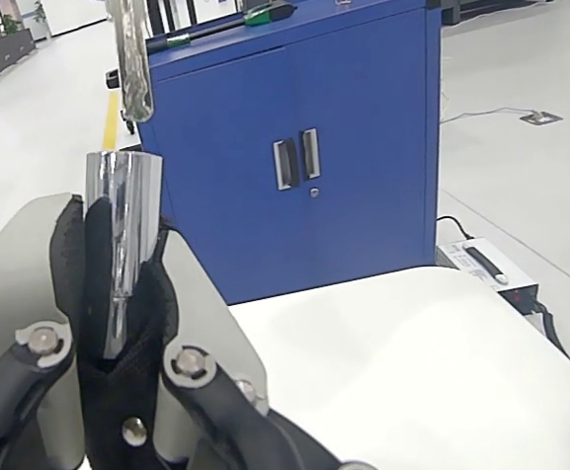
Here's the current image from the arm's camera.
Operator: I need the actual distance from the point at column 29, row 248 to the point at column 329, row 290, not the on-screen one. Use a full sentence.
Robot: The vector from the point at column 29, row 248 to the point at column 329, row 290 has a length of 47.7 cm.
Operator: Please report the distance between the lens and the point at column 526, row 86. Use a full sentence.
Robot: The point at column 526, row 86 is at a depth of 295.0 cm.
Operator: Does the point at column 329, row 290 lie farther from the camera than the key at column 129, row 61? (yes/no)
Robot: yes
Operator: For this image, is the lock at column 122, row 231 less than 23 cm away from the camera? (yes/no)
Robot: yes
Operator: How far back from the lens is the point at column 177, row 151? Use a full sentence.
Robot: The point at column 177, row 151 sits 99.7 cm from the camera.
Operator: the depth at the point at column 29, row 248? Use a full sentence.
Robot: From where the picture was taken, the point at column 29, row 248 is about 9.2 cm away.
